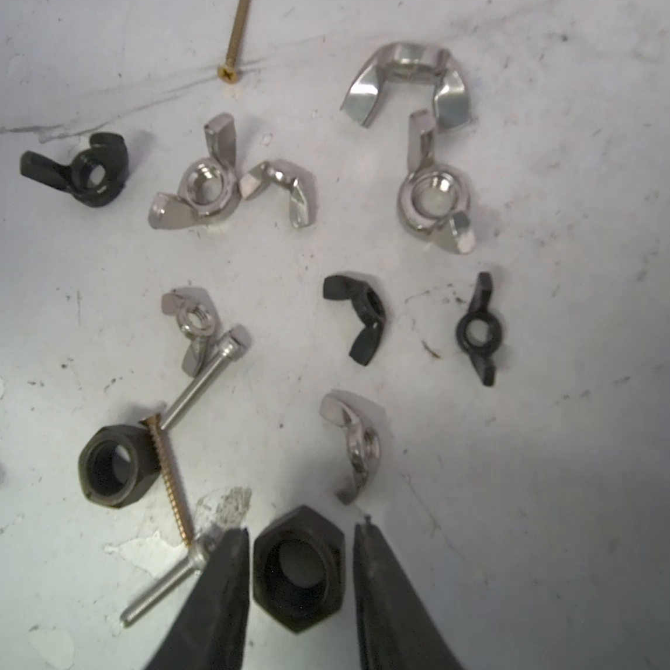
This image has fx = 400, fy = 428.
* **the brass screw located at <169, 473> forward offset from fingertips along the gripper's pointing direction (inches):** 1
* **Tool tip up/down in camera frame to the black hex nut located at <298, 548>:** down
